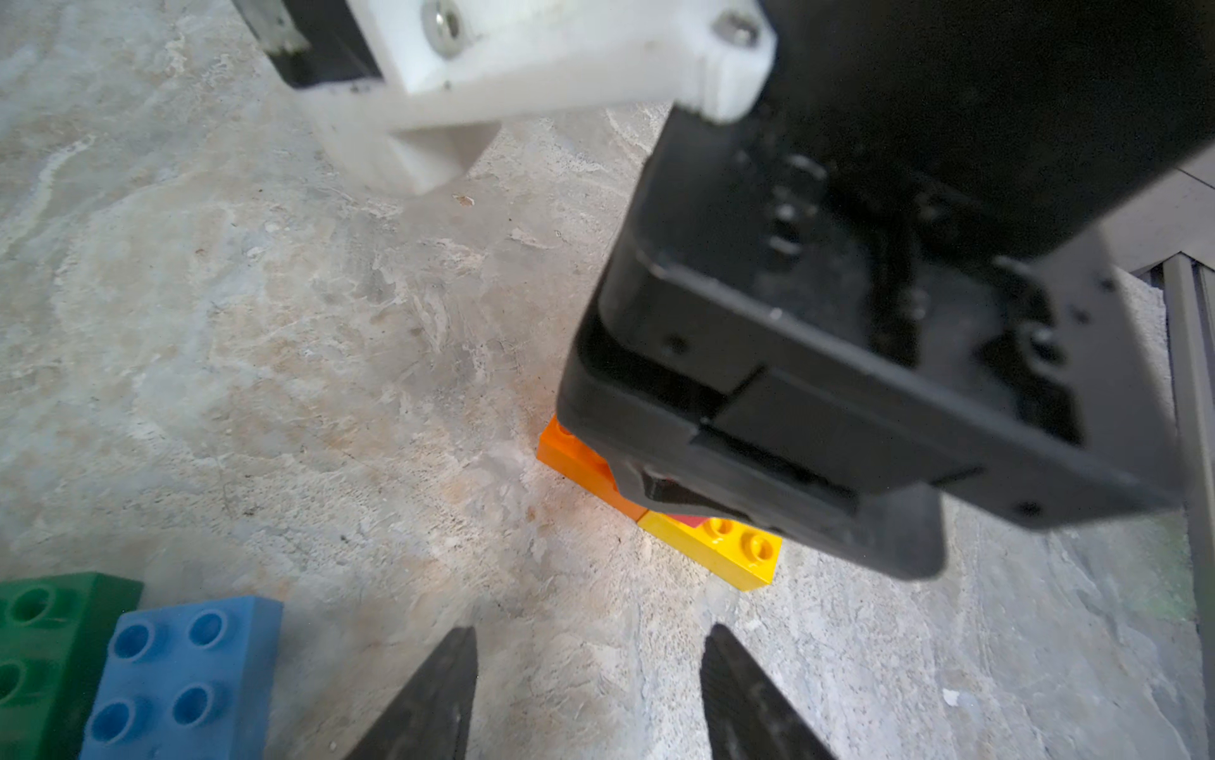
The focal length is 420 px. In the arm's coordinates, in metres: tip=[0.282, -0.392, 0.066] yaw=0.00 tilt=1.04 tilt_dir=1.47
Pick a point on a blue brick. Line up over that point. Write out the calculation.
Blue brick: at (187, 679)
Going straight down, the gripper lands at: (563, 652)
Error right in the image ~ -0.101 m
Error up in the image ~ -0.007 m
Image right, in the arm's axes = (cos(yaw), sin(yaw)) = (cos(0.00), sin(0.00)) = (1.000, 0.000)
Image up, in the arm's axes = (-sin(yaw), cos(yaw)) = (0.000, 1.000)
Move = error right * image right + error up * image up = -0.101 * (1.000, 0.000) + (-0.007) * (0.000, 1.000) = (-0.101, -0.007) m
New position = tip + move = (0.282, -0.392) + (-0.101, -0.007) = (0.181, -0.399) m
Length of the move = sqrt((-0.101)**2 + (-0.007)**2) = 0.101 m
Lined up to begin with (within 0.02 m)? 0.101 >= 0.02, so no
